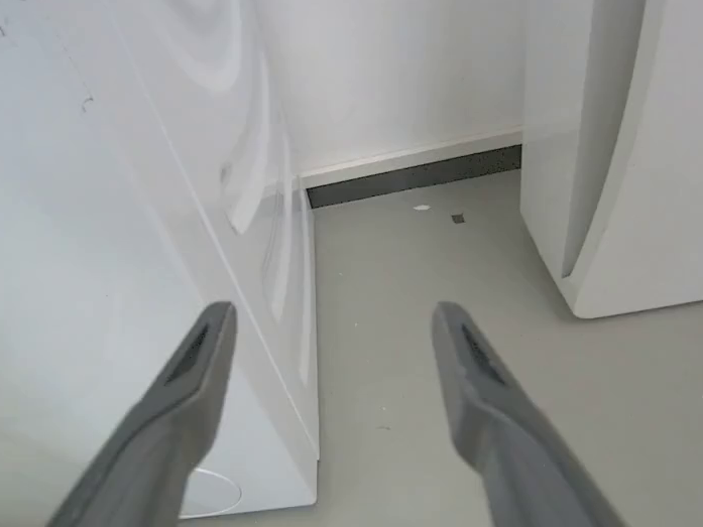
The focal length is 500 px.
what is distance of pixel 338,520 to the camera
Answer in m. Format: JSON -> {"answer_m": 0.458}
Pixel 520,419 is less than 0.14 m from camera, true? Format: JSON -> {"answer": true}
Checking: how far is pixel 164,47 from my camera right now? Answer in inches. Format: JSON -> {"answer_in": 11.2}
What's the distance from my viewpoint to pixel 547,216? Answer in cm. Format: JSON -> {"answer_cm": 57.4}
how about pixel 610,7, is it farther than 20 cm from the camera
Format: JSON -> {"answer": true}
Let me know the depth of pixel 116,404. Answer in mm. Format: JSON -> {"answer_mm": 319}
